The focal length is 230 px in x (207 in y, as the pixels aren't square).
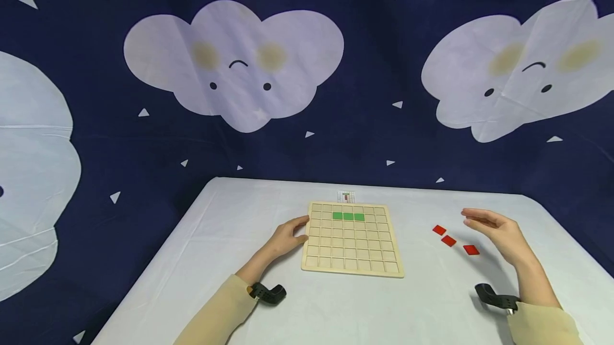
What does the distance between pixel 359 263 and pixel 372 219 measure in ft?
0.47

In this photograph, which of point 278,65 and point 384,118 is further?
point 384,118

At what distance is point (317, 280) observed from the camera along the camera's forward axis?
47.0 cm

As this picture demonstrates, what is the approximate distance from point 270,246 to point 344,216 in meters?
0.23

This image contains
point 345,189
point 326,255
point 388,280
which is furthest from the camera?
point 345,189

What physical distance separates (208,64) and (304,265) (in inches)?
21.22

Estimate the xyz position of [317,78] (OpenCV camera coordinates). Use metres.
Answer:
(0.026, -0.236, 0.508)

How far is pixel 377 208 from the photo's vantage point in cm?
63.4

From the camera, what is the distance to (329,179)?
0.73 m

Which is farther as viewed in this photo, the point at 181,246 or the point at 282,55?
the point at 181,246

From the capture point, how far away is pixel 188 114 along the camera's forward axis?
0.59 metres

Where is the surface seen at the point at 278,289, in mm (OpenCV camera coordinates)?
(-53, 253, 440)

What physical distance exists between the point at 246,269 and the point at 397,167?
19.80 inches

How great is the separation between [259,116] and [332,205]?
337mm

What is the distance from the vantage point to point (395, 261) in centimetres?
50.6

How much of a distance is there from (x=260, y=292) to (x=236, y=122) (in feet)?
1.47

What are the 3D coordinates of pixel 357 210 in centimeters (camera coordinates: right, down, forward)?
(14.6, 11.5, 63.1)

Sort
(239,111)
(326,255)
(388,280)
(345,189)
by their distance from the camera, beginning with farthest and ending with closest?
1. (345,189)
2. (239,111)
3. (326,255)
4. (388,280)

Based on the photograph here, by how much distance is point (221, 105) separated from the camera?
0.57m

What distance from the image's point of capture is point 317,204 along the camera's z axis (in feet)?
2.12

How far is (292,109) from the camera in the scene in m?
0.56

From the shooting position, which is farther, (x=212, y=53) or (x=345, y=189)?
(x=345, y=189)

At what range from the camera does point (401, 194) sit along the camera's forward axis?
0.68 meters
